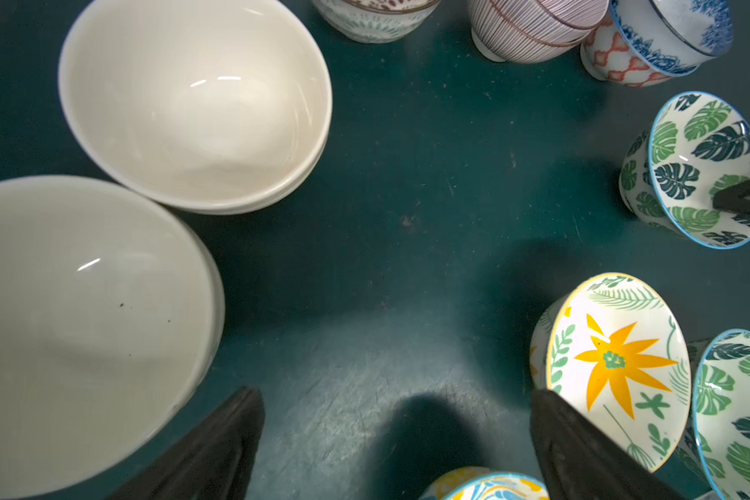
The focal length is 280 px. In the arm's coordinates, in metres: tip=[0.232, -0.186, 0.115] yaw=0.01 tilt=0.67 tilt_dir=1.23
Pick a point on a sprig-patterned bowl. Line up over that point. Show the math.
Sprig-patterned bowl: pixel (609, 358)
Where the gripper would land: (357, 348)
Gap right in the image ≈ 0.204 m
Gap up in the image ≈ -0.014 m
Image right, in the arm's axes = (cos(yaw), sin(yaw)) = (cos(0.01), sin(0.01)) = (1.000, 0.010)
Image up, in the arm's axes = (-sin(yaw), cos(yaw)) = (-0.010, 1.000)
Move = gap right × image right + gap up × image up = 0.204 × (1.000, 0.010) + (-0.014) × (-0.010, 1.000) = (0.204, -0.012) m
New position = tip + move = (0.232, -0.186) + (0.204, -0.012) = (0.436, -0.198) m
Length of the move = √(0.204² + (-0.012)²) = 0.204 m
Lined up already (within 0.02 m)? 0.204 ≥ 0.02, so no
